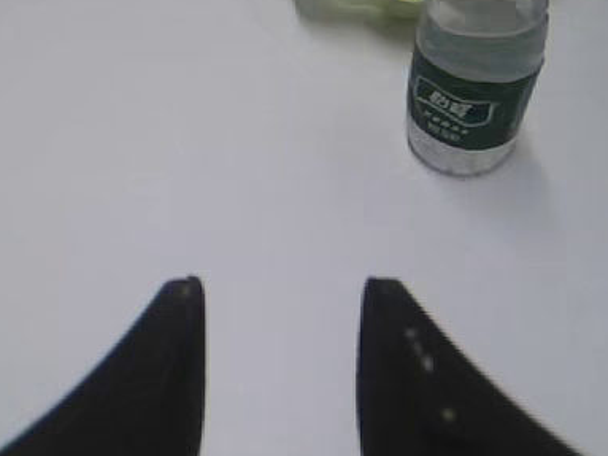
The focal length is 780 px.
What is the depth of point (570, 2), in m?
0.549
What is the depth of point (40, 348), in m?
0.383
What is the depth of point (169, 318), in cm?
10.1
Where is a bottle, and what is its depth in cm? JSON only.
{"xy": [481, 30], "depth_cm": 37.3}
